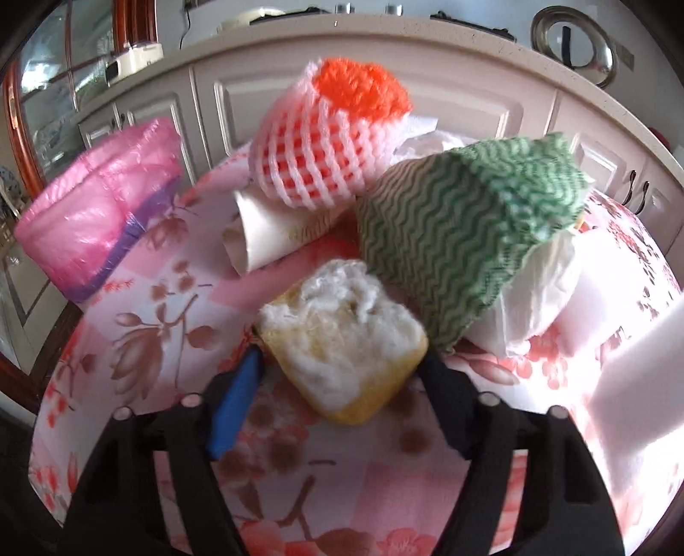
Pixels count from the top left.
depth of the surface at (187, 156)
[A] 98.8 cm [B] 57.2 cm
[B] 57.2 cm
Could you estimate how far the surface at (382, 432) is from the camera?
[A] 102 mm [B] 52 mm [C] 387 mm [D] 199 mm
[A] 102 mm
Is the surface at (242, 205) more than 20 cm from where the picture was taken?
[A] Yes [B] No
[B] No
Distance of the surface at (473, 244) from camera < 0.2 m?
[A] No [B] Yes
[B] Yes
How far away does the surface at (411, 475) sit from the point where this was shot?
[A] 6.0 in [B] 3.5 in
[B] 3.5 in
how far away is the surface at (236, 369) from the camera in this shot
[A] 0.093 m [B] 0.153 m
[A] 0.093 m
